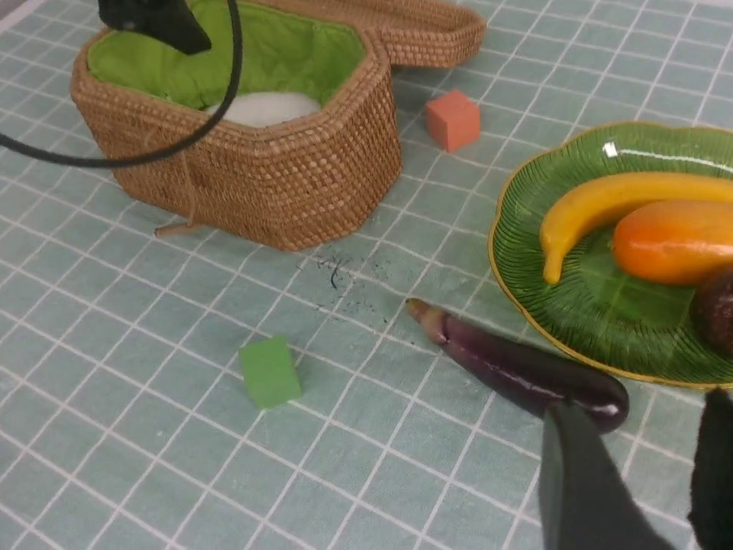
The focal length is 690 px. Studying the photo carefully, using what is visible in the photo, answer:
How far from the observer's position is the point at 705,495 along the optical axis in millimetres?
105

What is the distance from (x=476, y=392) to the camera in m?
0.492

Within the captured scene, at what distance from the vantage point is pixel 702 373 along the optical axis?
18.21 inches

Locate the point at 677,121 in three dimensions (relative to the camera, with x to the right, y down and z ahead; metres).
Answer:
(0.284, -0.140, 0.635)

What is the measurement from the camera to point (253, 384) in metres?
0.487

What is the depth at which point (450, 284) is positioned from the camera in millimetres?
554

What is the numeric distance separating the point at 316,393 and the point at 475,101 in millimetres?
350

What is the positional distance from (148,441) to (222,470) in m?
0.064

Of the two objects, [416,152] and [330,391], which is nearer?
[330,391]

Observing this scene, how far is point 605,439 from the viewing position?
0.457 meters

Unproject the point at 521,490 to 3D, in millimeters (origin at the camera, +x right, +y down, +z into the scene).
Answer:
(100, 139, 443)

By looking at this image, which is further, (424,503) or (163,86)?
(163,86)

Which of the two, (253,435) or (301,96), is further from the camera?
(301,96)

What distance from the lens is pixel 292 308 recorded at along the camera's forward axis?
561mm

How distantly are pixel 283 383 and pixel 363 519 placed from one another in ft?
0.356

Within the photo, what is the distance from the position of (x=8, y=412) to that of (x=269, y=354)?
216 mm

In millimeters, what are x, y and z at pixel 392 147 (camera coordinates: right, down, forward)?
(22, -111, 605)

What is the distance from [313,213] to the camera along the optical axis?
0.565 m

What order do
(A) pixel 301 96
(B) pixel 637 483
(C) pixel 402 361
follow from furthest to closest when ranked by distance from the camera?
(A) pixel 301 96 → (C) pixel 402 361 → (B) pixel 637 483

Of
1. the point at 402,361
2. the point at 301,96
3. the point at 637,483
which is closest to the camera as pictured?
the point at 637,483

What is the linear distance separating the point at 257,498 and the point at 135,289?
0.231 m

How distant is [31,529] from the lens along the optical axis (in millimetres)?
475

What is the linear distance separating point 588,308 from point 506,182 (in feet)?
0.393
